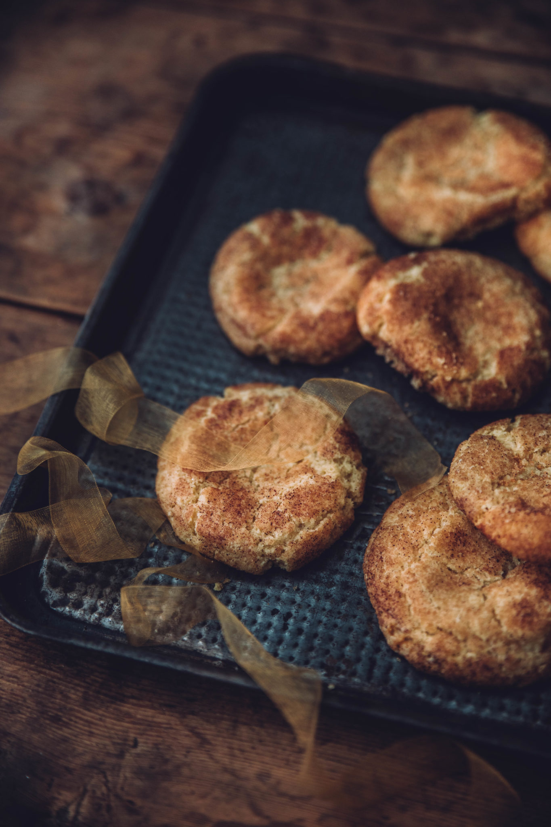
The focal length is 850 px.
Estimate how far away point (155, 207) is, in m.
0.399
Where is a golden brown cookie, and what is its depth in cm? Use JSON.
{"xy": [262, 492], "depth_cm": 33.2}
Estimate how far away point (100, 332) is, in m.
0.371
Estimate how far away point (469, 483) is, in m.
0.309
